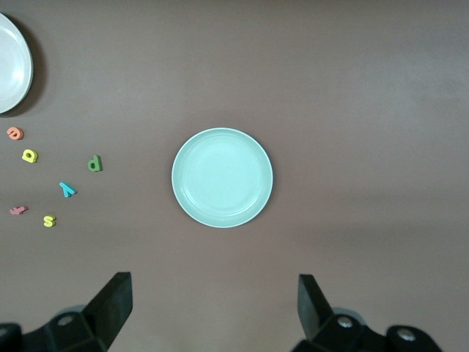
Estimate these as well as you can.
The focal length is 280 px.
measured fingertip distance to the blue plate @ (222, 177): 41.2 cm.
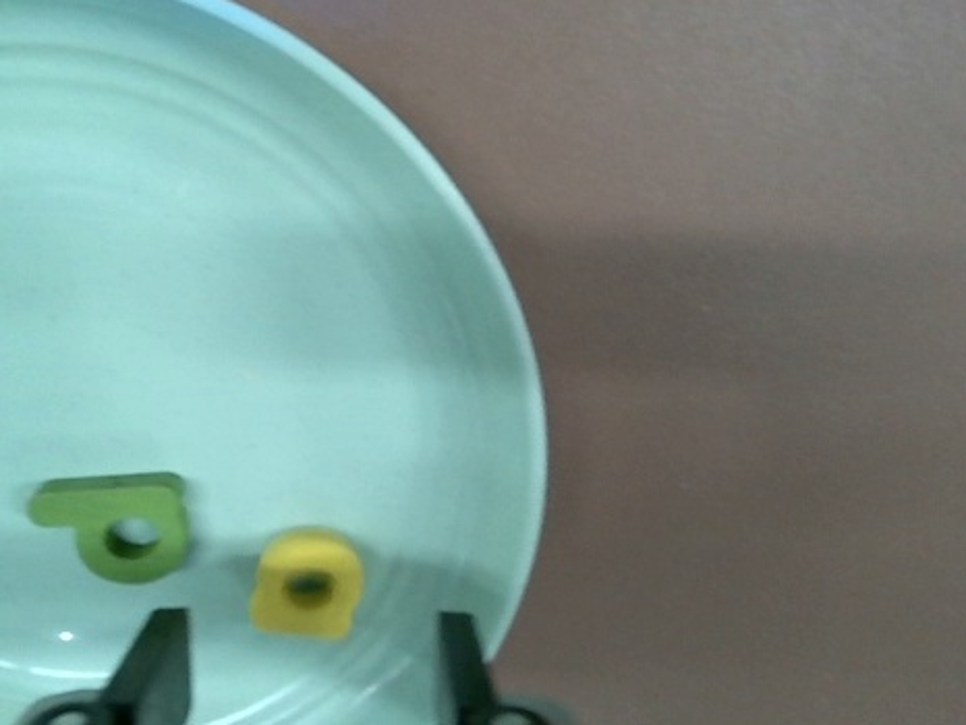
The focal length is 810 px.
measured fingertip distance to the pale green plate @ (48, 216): 10.4 cm.
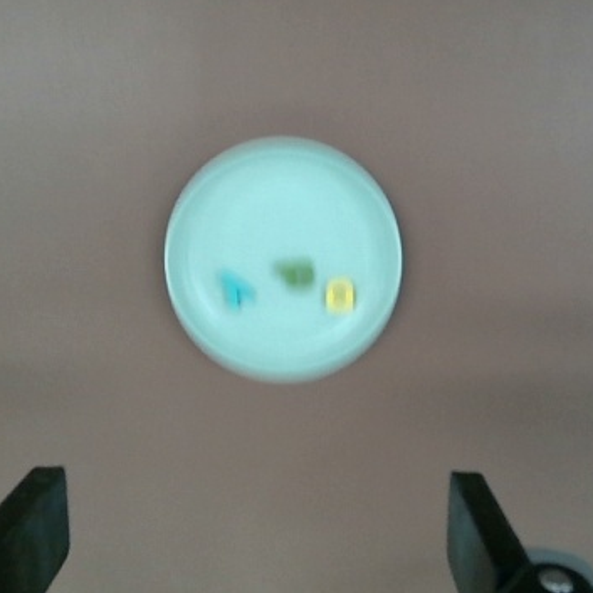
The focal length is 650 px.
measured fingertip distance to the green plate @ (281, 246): 40.1 cm.
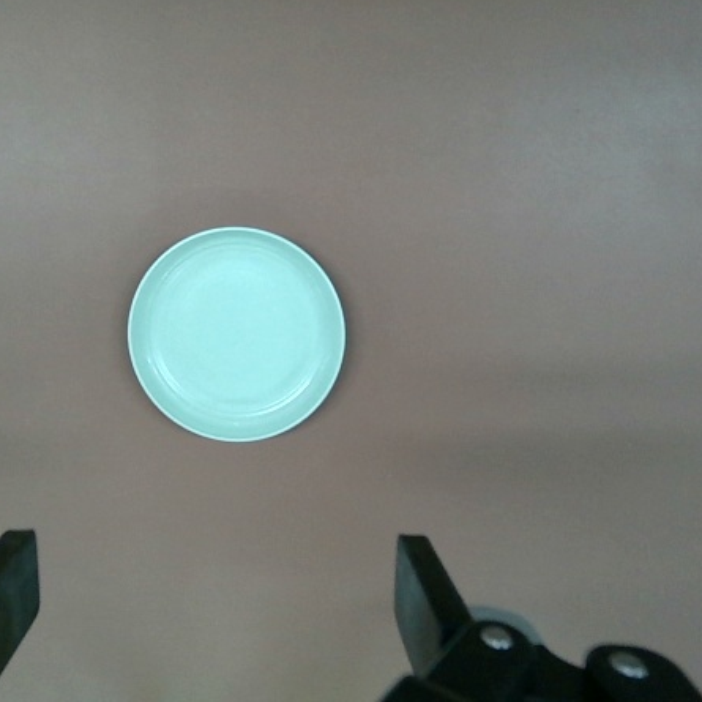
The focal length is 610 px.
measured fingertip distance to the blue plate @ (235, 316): 41.3 cm.
